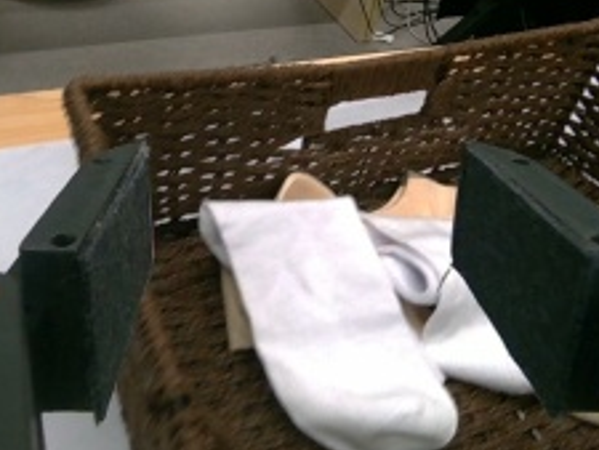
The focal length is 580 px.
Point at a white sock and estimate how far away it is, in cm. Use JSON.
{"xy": [360, 395], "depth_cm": 27.2}
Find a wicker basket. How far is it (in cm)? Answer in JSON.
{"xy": [576, 94], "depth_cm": 43.8}
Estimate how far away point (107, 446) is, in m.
0.273
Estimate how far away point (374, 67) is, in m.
0.353
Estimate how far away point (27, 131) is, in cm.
46.8
